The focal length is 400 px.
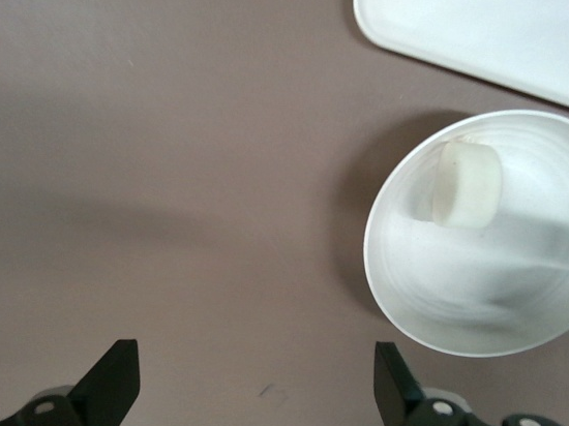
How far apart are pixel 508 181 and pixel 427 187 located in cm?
7.0

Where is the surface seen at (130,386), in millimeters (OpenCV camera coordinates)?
(-56, 63, 144)

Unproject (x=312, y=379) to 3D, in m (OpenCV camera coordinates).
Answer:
(0.027, 0.162, 0.387)

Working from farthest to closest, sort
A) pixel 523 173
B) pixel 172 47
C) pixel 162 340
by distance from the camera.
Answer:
pixel 162 340
pixel 523 173
pixel 172 47

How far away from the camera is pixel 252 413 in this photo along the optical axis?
0.394m

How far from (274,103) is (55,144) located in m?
0.179

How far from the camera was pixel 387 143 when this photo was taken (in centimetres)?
33.1

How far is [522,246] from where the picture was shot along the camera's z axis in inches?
13.91

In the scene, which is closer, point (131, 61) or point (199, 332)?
point (131, 61)

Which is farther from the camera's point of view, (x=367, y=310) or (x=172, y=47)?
(x=367, y=310)

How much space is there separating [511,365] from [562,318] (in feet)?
0.244

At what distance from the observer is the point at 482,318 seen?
1.197ft

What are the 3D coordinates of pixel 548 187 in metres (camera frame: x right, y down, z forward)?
(0.223, -0.021, 0.337)

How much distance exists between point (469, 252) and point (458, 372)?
12.6 centimetres

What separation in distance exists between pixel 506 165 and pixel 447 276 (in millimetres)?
107

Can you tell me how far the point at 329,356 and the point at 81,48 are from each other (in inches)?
13.28

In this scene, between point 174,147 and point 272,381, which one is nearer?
point 174,147

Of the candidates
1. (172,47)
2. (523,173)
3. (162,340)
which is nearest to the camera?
(172,47)

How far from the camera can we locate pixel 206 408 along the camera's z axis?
390 millimetres

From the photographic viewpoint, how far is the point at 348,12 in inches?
11.95

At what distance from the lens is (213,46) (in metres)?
0.305

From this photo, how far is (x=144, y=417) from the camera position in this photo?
15.36 inches

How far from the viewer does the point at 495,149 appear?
1.065ft
